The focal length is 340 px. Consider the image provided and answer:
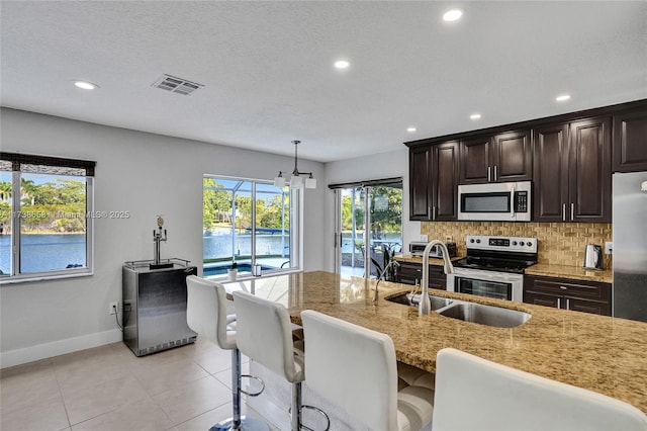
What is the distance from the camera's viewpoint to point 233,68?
7.64 feet

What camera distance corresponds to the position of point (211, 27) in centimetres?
184

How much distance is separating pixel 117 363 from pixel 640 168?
5135 millimetres

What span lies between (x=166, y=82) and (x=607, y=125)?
385cm

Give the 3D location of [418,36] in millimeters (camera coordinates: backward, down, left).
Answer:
(-1922, -1007, -533)

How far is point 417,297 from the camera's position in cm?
217

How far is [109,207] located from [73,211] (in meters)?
0.34

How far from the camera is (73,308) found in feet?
11.9

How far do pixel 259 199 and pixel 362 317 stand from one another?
13.0 ft

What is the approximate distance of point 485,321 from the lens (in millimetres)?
2018

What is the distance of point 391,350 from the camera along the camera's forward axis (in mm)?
1157

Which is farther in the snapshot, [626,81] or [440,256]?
[440,256]

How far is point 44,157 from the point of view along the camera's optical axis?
3.44 m

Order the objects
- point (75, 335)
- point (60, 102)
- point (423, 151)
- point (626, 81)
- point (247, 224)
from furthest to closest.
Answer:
point (247, 224) > point (423, 151) > point (75, 335) > point (60, 102) > point (626, 81)

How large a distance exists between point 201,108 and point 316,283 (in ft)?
6.42

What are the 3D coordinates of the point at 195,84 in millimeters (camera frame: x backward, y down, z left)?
(-2609, -1003, 980)

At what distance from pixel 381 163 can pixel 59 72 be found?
158 inches

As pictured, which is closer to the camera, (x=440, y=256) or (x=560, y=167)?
(x=560, y=167)

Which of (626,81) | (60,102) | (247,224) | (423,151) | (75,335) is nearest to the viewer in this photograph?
(626,81)

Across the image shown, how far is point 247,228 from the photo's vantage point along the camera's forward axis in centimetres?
530

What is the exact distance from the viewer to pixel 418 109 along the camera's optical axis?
3223mm

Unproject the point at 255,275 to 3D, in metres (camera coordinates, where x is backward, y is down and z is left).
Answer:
(-4.57, 0.81, 0.92)

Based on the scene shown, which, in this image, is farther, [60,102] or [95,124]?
[95,124]
